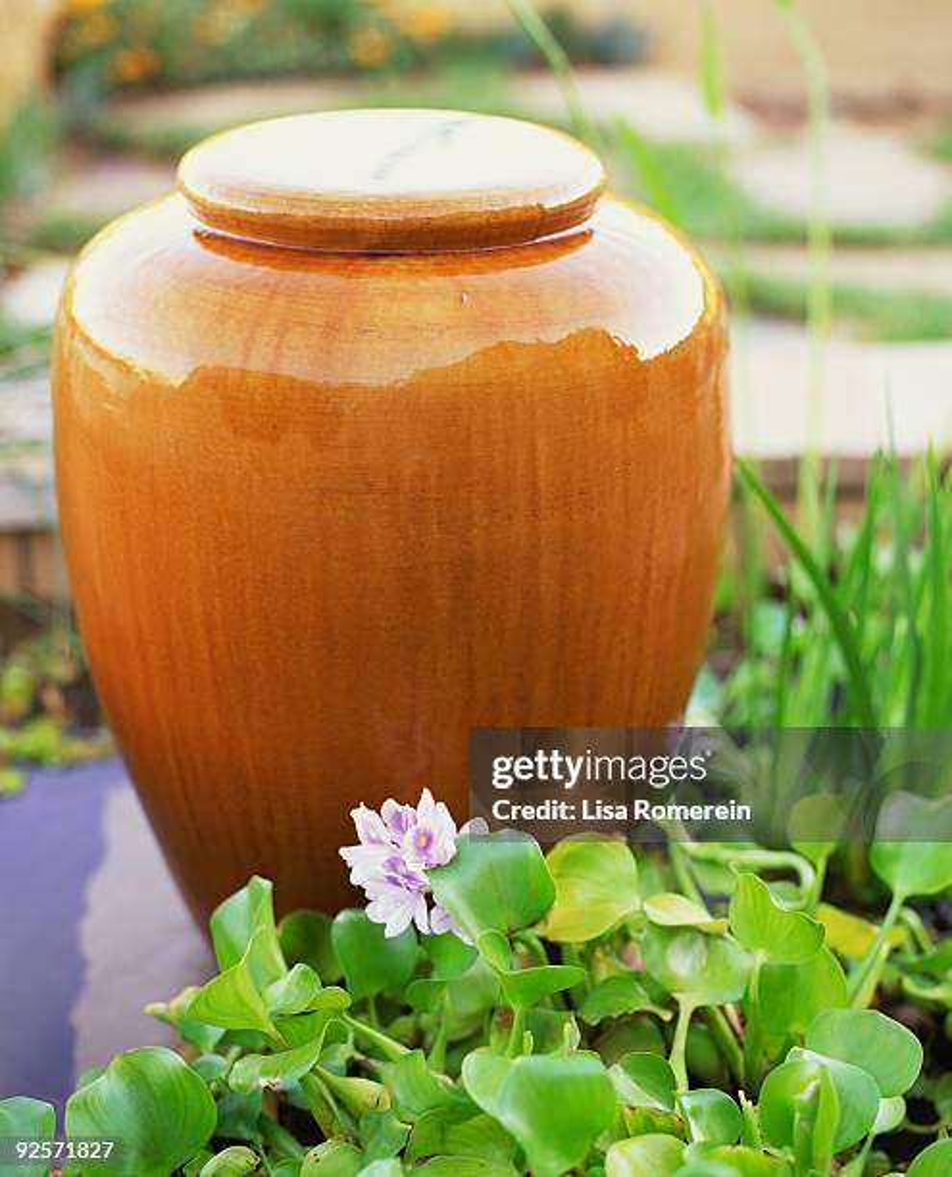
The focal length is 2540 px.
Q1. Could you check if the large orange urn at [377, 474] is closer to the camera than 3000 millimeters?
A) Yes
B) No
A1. A

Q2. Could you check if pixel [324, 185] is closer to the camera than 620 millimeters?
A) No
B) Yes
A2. A

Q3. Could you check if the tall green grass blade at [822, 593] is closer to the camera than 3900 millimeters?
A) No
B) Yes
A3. B

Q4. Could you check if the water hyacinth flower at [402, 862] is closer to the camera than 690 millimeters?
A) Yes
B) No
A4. B

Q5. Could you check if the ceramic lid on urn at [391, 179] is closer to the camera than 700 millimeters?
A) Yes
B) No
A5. B

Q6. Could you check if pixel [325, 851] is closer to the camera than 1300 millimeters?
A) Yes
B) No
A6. B

